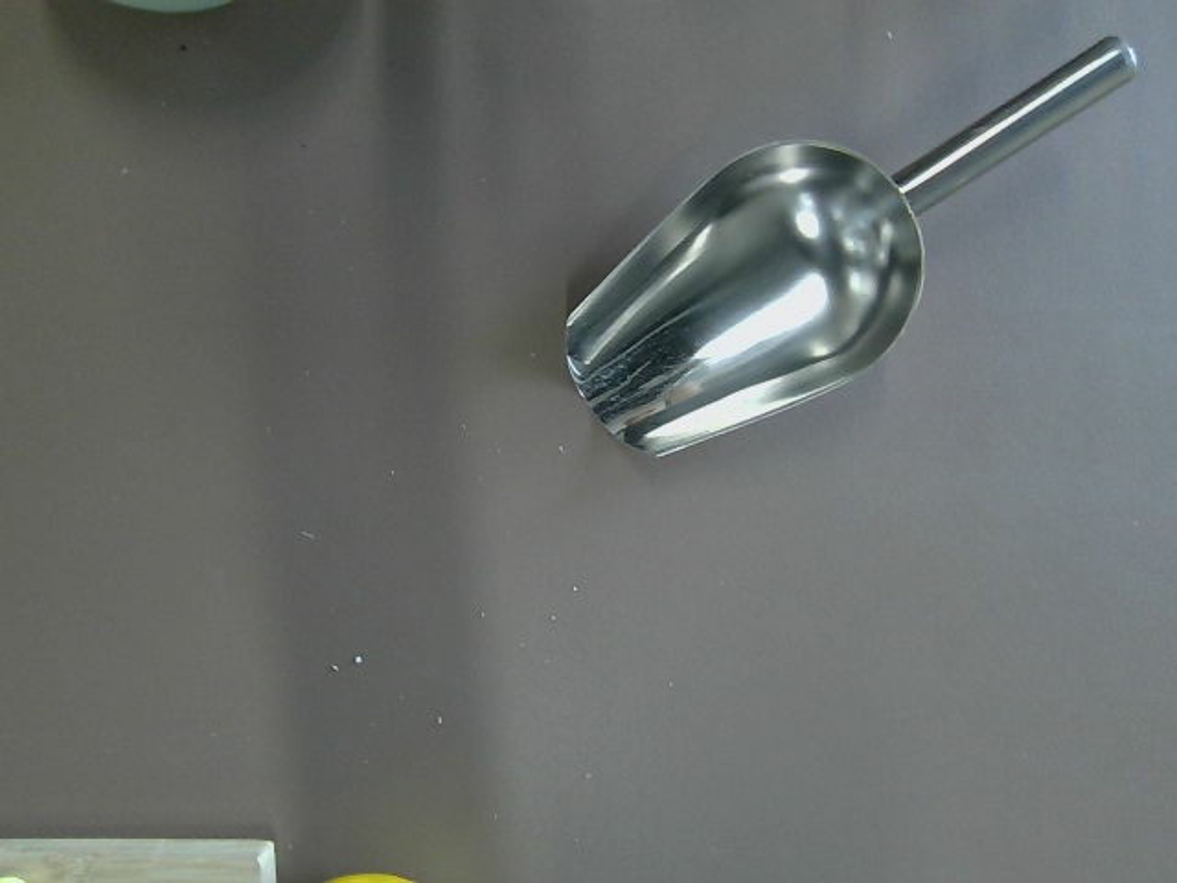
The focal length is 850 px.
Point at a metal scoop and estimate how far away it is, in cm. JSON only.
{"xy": [778, 280], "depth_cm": 34.4}
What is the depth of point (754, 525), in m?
0.38
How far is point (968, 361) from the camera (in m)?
0.37
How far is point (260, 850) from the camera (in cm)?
38.4
